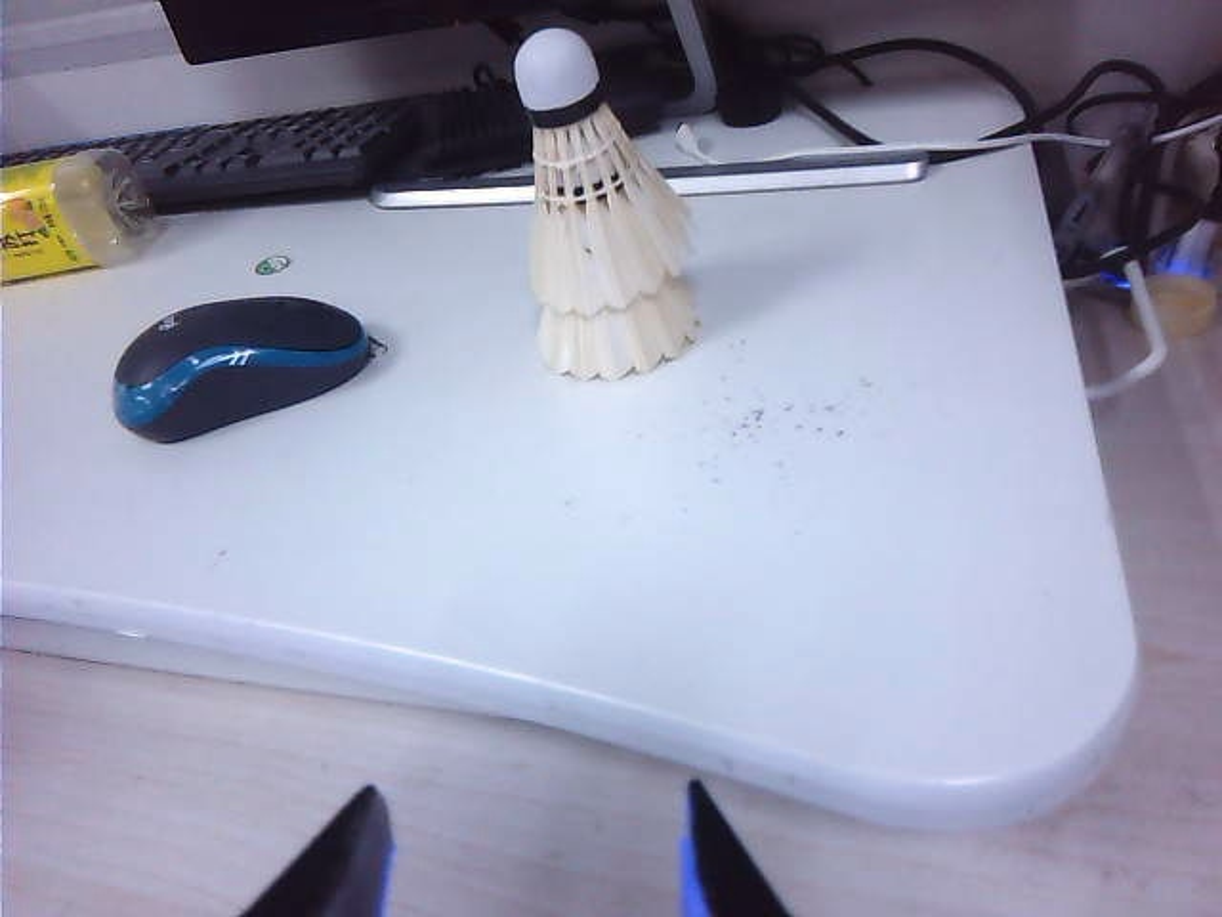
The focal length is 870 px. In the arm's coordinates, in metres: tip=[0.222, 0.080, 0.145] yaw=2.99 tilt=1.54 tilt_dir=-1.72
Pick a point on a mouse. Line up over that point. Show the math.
Mouse: at (218, 363)
Spot straight below the gripper: below the image
Error right in the image ≈ -0.156 m
Error up in the image ≈ 0.229 m
Image right, in the arm's axes = (cos(yaw), sin(yaw)) = (cos(2.99), sin(2.99)) = (-0.989, 0.151)
Image up, in the arm's axes = (-sin(yaw), cos(yaw)) = (-0.151, -0.989)
Move = error right × image right + error up × image up = -0.156 × (-0.989, 0.151) + 0.229 × (-0.151, -0.989) = (0.120, -0.250) m
Target = tip + move = (0.222, 0.080) + (0.120, -0.250) = (0.342, -0.170) m
Length of the move = √(0.120² + (-0.250)²) = 0.277 m
Lined up to begin with (within 0.02 m)? 0.277 ≥ 0.02, so no
